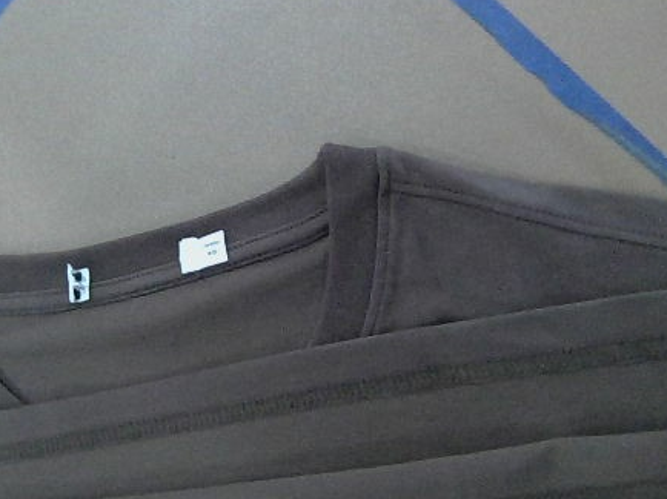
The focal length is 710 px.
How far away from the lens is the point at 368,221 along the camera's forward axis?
255 mm

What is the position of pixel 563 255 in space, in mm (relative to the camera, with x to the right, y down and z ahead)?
(77, 2, 243)

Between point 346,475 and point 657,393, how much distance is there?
108 mm

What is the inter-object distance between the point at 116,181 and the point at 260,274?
69 mm

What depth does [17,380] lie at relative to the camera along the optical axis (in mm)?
281

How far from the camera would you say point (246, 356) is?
0.26 m

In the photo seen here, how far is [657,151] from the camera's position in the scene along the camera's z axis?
23.9 centimetres

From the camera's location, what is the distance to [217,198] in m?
0.27

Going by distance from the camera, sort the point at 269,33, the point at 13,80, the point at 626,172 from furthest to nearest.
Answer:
1. the point at 13,80
2. the point at 269,33
3. the point at 626,172

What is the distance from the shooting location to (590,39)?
244 millimetres

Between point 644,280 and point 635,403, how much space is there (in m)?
0.04

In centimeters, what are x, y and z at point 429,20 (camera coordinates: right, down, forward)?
(3.3, -8.0, 25.4)

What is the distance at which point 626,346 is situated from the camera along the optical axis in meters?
0.24

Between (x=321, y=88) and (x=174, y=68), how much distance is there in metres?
0.06

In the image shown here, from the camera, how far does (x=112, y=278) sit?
27.5cm

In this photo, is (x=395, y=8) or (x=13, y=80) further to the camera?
(x=13, y=80)

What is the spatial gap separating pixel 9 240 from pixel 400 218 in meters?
0.16

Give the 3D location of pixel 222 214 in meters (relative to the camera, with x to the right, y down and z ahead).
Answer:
(-0.042, -0.013, 0.267)

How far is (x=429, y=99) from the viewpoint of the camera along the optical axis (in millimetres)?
253

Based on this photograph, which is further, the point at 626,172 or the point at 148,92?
the point at 148,92

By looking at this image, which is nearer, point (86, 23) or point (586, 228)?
point (586, 228)

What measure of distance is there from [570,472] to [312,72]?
0.543 ft

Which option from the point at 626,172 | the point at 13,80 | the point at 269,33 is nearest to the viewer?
the point at 626,172
